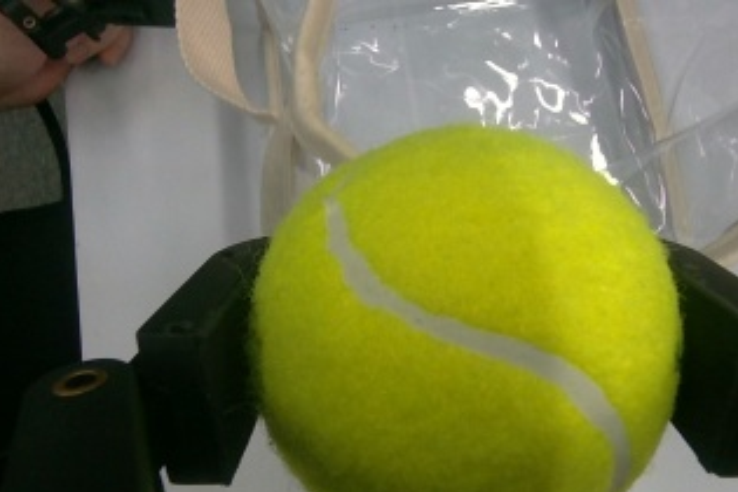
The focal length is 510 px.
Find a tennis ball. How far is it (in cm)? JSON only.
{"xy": [467, 317], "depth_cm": 6.6}
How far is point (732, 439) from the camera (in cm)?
7.7
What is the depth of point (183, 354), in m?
0.070
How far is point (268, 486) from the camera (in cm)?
29.9
